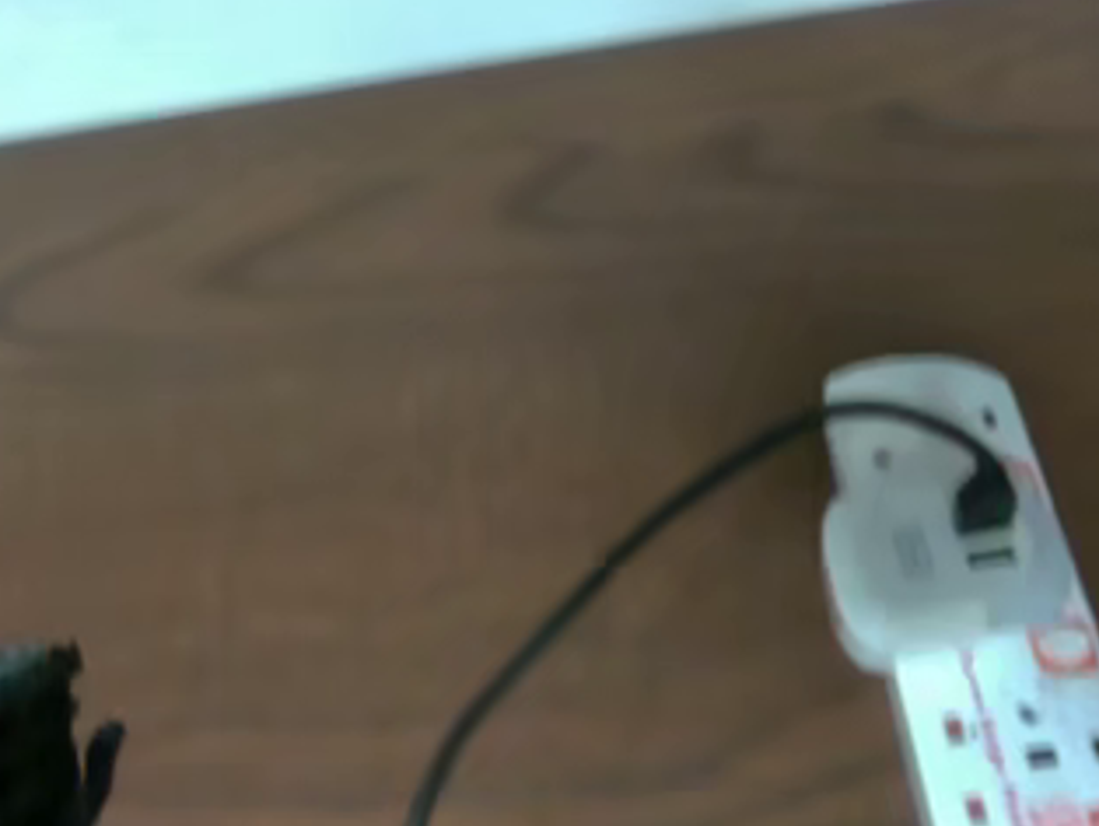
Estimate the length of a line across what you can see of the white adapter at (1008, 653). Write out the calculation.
Real size ~ 6.7 cm
Edges: (894, 694), (1092, 624)
Apparent size = sqrt((1092 - 894)**2 + (694 - 624)**2) = 210 px
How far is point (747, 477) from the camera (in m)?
0.417
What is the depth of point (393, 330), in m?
0.475
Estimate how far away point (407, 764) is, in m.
0.374
